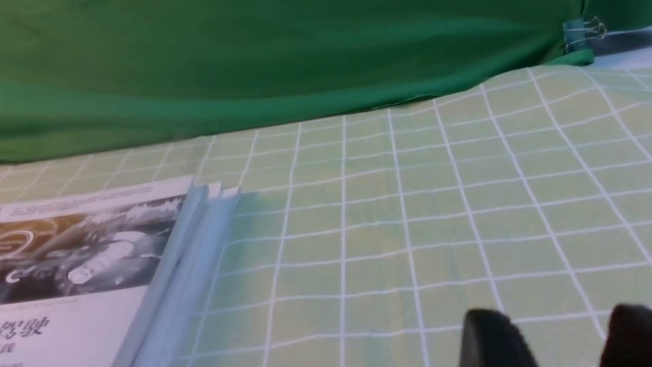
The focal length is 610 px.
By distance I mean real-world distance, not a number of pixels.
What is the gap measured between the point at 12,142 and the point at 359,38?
1.199 feet

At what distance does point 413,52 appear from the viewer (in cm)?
56.6

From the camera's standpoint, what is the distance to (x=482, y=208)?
0.391 m

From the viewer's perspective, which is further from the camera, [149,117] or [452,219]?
[149,117]

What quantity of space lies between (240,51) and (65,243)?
0.265 metres

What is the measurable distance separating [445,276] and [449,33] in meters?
0.284

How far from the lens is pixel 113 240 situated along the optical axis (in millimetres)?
376

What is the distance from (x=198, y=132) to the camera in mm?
608

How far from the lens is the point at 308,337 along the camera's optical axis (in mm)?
325

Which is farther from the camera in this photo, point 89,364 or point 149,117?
point 149,117

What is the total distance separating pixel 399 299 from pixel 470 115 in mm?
210

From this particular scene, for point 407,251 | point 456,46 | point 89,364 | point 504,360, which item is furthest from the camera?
point 456,46

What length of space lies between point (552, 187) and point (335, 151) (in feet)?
0.565

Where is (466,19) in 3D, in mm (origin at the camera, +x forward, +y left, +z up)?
(552, -126, 146)

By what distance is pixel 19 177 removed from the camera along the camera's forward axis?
1.895 feet

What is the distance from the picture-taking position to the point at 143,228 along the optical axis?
1.251 ft

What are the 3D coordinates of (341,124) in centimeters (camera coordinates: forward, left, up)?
(53.1, -1.4, 5.1)

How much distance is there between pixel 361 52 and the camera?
0.570m

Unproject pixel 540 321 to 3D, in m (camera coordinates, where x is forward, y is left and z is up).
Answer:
(0.301, -0.105, -0.068)

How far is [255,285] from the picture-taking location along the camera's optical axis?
36.9 centimetres

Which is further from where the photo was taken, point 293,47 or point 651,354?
point 293,47

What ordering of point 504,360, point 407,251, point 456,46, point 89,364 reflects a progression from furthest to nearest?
1. point 456,46
2. point 407,251
3. point 89,364
4. point 504,360

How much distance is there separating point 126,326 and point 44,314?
55mm
